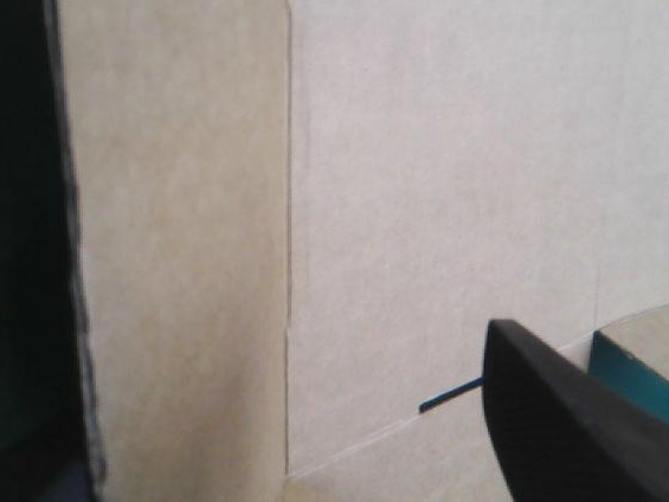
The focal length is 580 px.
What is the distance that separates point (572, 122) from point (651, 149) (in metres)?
0.073

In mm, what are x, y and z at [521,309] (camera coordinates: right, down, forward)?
(83, 26, 263)

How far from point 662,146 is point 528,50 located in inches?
4.93

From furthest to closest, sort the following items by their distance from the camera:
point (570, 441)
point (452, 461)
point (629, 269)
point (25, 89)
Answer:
point (629, 269) → point (452, 461) → point (25, 89) → point (570, 441)

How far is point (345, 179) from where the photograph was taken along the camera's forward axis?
0.612 ft

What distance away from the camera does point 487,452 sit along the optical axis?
27.1 centimetres

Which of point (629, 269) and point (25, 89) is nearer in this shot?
point (25, 89)

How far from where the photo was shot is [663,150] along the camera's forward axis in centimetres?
30.6

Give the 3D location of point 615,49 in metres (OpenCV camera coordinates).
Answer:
(0.124, -0.090, 0.258)

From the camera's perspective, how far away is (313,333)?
0.194 meters

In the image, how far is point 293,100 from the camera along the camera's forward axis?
16.7 centimetres

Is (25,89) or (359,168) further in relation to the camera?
(359,168)

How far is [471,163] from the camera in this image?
0.221 m

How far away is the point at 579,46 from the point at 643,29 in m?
0.050

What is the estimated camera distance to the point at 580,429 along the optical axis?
8.0cm

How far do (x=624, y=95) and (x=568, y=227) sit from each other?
68 mm

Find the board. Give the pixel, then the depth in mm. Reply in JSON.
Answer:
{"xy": [428, 197], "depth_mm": 211}

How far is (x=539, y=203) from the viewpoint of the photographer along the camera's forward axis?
0.252 m
